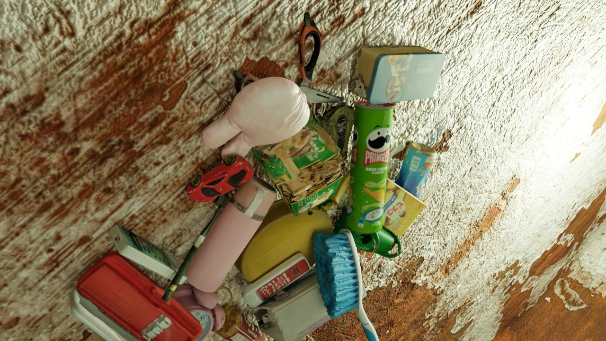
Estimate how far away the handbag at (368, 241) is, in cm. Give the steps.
Edge pixels: (336, 222), (401, 251)
True span across the view ≈ 14.8 cm
Apparent span = √((401 − 336)² + (251 − 222)²) = 71 px
Focal length ≈ 430 px
Distance from the camera = focal length × true span ÷ apparent span = 430 × 14.8 ÷ 71 = 89.6 cm
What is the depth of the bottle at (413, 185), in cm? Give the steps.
Edge pixels: (420, 143), (397, 235)
True span across the view ≈ 21.0 cm
Apparent span = √((420 − 397)² + (235 − 143)²) = 95 px
Distance from the camera = focal length × true span ÷ apparent span = 430 × 21.0 ÷ 95 = 95.1 cm
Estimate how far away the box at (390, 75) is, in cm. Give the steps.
Edge pixels: (350, 74), (440, 73)
True span across the view ≈ 15.7 cm
Apparent span = √((440 − 350)² + (74 − 73)²) = 90 px
Distance from the camera = focal length × true span ÷ apparent span = 430 × 15.7 ÷ 90 = 75.0 cm
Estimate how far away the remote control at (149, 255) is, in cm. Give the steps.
Edge pixels: (109, 232), (177, 271)
True span across the view ≈ 11.6 cm
Apparent span = √((177 − 109)² + (271 − 232)²) = 78 px
Distance from the camera = focal length × true span ÷ apparent span = 430 × 11.6 ÷ 78 = 63.9 cm
